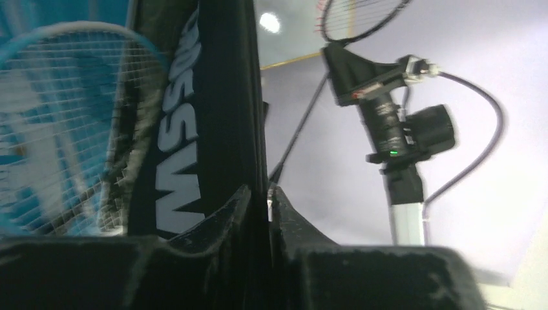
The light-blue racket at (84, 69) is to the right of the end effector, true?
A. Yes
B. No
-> B
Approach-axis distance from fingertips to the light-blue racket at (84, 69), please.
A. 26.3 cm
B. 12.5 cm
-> B
